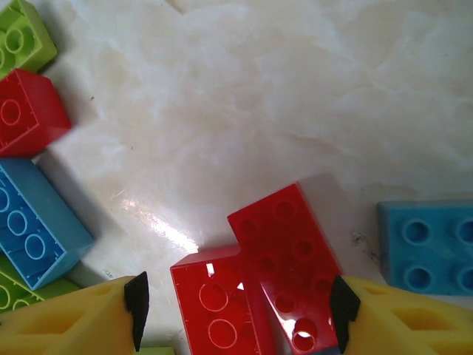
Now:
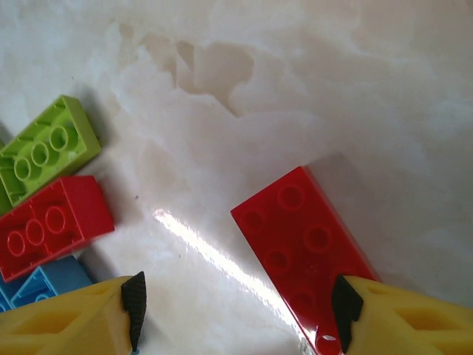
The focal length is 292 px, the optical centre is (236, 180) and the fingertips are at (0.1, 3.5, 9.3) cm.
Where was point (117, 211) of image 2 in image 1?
[73, 113]
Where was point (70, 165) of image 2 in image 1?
[25, 64]
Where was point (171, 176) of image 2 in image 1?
[124, 74]
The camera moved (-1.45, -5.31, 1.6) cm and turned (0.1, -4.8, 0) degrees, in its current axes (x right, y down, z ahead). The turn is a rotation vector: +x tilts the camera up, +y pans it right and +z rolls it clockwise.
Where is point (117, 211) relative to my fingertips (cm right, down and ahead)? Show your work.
Same point in image 1: (73, 113)
Lens distortion: small
With the camera's turn undone = (73, 113) rotated by (-0.1, 4.8, 0) degrees = (104, 116)
Parallax in y = 116 − 211 = -95 px
Pixels from centre = 116 − 180 = -64 px
Depth = (focal length × move down − pixels from centre × move ahead) ÷ parallax = (292 × (-5.31) − (-64) × 1.6) ÷ (-95) = (-1550.52 − (-102.4)) ÷ (-95) = -1448.12 ÷ (-95) = 15.2 cm
Right of the camera = (x − centre x) × depth ÷ focal length = (117 − 236) × 15.2 ÷ 292 = -6.2 cm
Down from the camera = (y − centre y) × depth ÷ focal length = (211 − 180) × 15.2 ÷ 292 = 1.6 cm
From the fingertips = (right, down, depth) − fingertips = (-6.2, 1.6, 15.2) − (0.1, 3.5, 9.3) = (-6.3, -1.9, 5.9) cm
Between the fingers? no
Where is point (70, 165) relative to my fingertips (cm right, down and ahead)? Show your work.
Same point in image 1: (25, 64)
Lens distortion: small
With the camera's turn undone = (25, 64) rotated by (-0.1, 4.8, 0) degrees = (60, 71)
Parallax in y = 71 − 165 = -94 px
Pixels from centre = 71 − 180 = -109 px
Depth = (focal length × move down − pixels from centre × move ahead) ÷ parallax = (292 × (-5.31) − (-109) × 1.6) ÷ (-94) = (-1550.52 − (-174.4)) ÷ (-94) = -1376.12 ÷ (-94) = 14.6 cm
Right of the camera = (x − centre x) × depth ÷ focal length = (70 − 236) × 14.6 ÷ 292 = -8.3 cm
Down from the camera = (y − centre y) × depth ÷ focal length = (165 − 180) × 14.6 ÷ 292 = -0.8 cm
From the fingertips = (right, down, depth) − fingertips = (-8.3, -0.8, 14.6) − (0.1, 3.5, 9.3) = (-8.4, -4.3, 5.3) cm
Between the fingers? no
